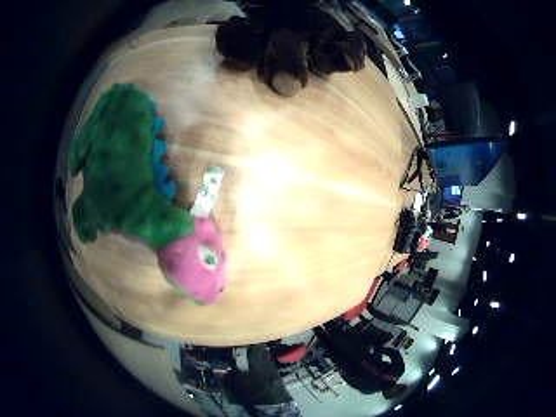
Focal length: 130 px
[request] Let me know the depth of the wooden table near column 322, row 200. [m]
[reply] 0.182 metres.
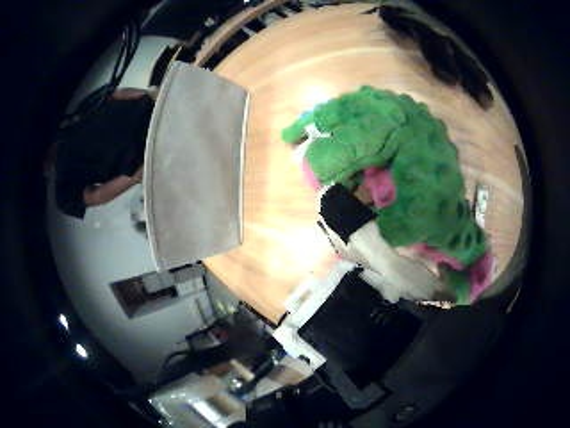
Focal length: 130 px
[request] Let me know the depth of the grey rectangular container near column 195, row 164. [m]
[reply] 0.170 metres.
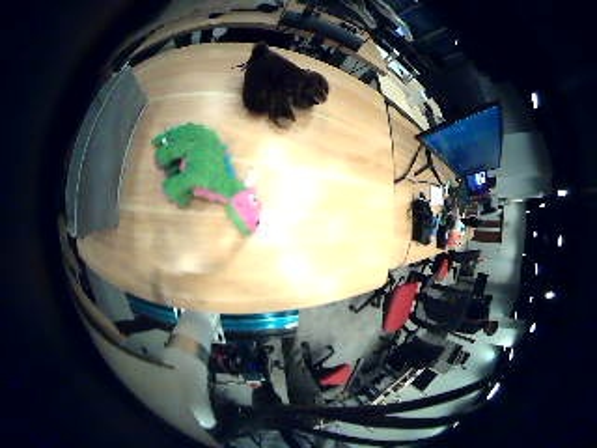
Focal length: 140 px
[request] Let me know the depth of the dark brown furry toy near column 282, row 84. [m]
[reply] 0.223 metres.
